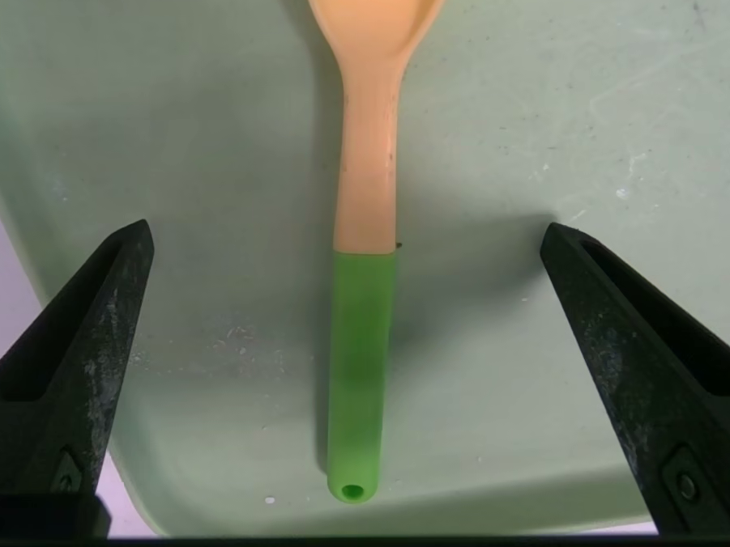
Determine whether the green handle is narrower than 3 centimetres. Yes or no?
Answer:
Yes.
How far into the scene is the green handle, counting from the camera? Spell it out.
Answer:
Thirteen centimetres.
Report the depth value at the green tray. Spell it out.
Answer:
Twelve centimetres.
